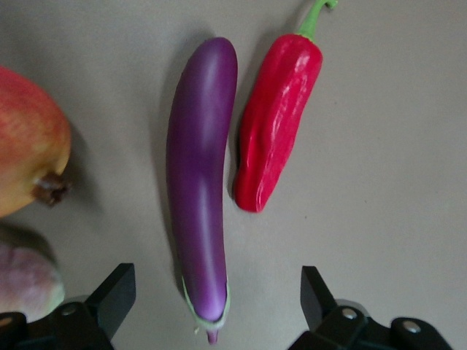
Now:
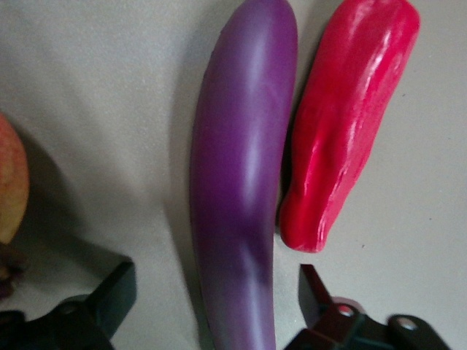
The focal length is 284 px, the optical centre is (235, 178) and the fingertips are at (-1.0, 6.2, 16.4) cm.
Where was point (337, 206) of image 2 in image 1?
[271, 179]
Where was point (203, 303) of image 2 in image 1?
[175, 237]
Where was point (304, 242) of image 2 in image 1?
[248, 204]
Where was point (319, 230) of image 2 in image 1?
[257, 195]
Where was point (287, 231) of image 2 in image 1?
[238, 196]
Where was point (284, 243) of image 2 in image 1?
[237, 205]
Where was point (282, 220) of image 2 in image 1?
[235, 188]
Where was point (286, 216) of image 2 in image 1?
[237, 185]
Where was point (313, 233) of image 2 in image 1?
[253, 197]
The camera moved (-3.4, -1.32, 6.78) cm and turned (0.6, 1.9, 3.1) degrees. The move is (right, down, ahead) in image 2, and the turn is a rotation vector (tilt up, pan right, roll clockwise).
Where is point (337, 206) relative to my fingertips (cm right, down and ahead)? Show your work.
Same point in image 1: (271, 179)
Lens distortion: small
Without the rotation = (271, 179) rotated by (-0.6, -1.9, -3.1) degrees = (262, 180)
Disparity in x = 262 - 337 = -75 px
Pixels from centre = 262 - 235 = 27 px
Depth = (focal length * move right - pixels from centre * move ahead) / disparity = (284 * (-3.4) - 27 * 6.78) / (-75) = (-965.6 - 183.06) / (-75) = -1148.66 / (-75) = 15.3 cm
Right of the camera = (x - centre x) * depth / focal length = (337 - 235) * 15.3 / 284 = 5.5 cm
Down from the camera = (y - centre y) * depth / focal length = (206 - 178) * 15.3 / 284 = 1.5 cm
From the fingertips = (right, down, depth) - fingertips = (5.5, 1.5, 15.3) - (-1.0, 6.2, 16.4) = (6.5, -4.7, -1.1) cm
Would closing now pinch that exact spot? no
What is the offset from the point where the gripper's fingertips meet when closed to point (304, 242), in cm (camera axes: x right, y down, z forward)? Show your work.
Same point in image 1: (248, 204)
Lens distortion: small
Without the rotation = (248, 204) rotated by (-0.6, -1.9, -3.1) degrees = (240, 206)
Disparity in x = 240 - 304 = -64 px
Pixels from centre = 240 - 235 = 5 px
Depth = (focal length * move right - pixels from centre * move ahead) / disparity = (284 * (-3.4) - 5 * 6.78) / (-64) = (-965.6 - 33.9) / (-64) = -999.5 / (-64) = 15.6 cm
Right of the camera = (x - centre x) * depth / focal length = (304 - 235) * 15.6 / 284 = 3.8 cm
Down from the camera = (y - centre y) * depth / focal length = (242 - 178) * 15.6 / 284 = 3.5 cm
From the fingertips = (right, down, depth) - fingertips = (3.8, 3.5, 15.6) - (-1.0, 6.2, 16.4) = (4.8, -2.7, -0.8) cm
Would closing now pinch that exact spot? no
